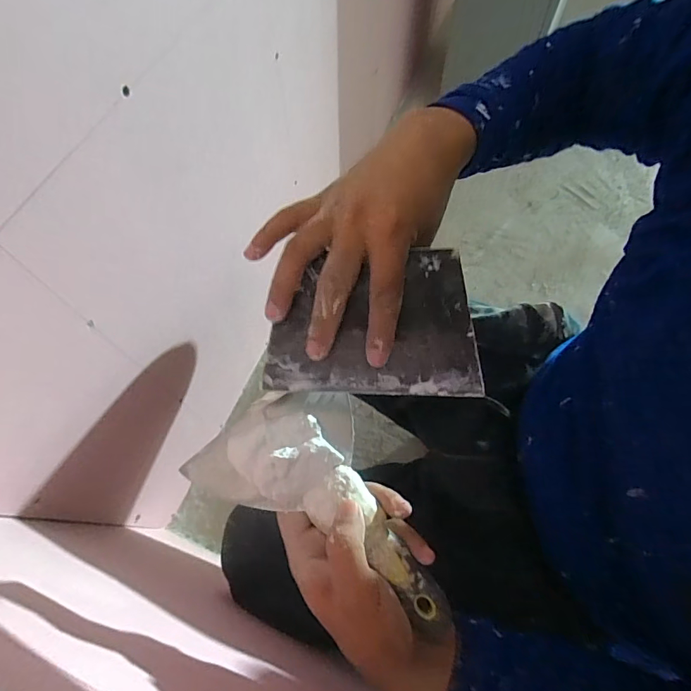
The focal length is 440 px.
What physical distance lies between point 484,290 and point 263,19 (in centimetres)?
67.5

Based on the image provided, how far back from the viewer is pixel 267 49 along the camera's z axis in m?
0.553

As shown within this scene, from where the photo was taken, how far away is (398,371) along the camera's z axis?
0.296m

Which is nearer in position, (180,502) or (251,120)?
(251,120)

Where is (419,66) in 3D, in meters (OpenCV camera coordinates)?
(0.215, -0.815, 1.280)

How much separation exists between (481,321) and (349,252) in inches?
11.44

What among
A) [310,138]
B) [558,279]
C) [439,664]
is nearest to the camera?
[439,664]

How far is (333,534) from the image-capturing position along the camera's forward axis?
0.267 meters

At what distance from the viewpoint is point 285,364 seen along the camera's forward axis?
0.304m

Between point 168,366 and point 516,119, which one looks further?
point 168,366

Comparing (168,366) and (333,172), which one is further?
(333,172)

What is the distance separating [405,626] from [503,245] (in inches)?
36.66

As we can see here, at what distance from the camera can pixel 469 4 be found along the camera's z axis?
1.094 m

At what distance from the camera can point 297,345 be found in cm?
30.4

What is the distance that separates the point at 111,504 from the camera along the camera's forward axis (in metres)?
0.589

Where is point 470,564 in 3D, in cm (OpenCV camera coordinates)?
(10.9, 19.0, 38.1)

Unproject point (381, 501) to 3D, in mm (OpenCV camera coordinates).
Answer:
(25, 109, 307)

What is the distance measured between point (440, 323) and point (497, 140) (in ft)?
0.547

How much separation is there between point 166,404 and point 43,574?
330 mm

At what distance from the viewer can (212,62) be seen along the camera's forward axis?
20.90 inches

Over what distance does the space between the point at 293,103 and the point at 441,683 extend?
27.29 inches

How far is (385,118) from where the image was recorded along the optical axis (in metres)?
1.214

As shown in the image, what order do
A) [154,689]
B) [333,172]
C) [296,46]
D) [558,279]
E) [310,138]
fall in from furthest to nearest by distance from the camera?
1. [558,279]
2. [333,172]
3. [310,138]
4. [296,46]
5. [154,689]
